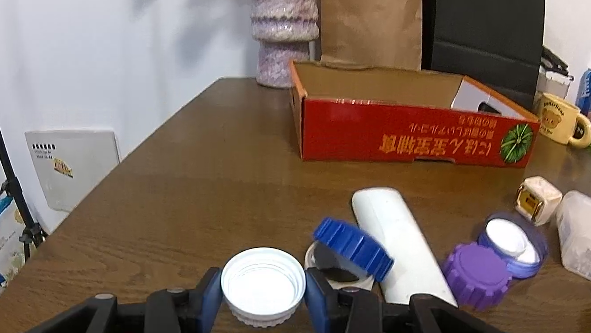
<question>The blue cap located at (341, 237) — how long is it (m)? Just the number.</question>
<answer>0.051</answer>
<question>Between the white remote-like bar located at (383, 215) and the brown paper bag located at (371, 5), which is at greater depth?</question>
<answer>brown paper bag</answer>
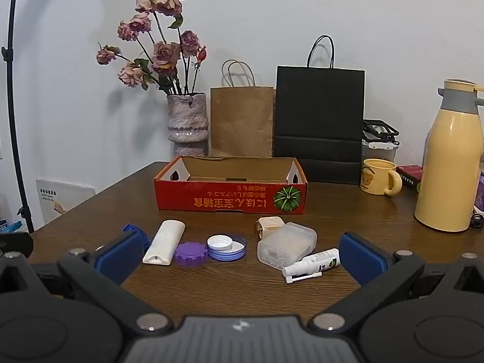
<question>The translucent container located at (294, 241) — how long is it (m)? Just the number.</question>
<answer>0.099</answer>
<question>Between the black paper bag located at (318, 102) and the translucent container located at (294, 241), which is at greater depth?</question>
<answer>black paper bag</answer>
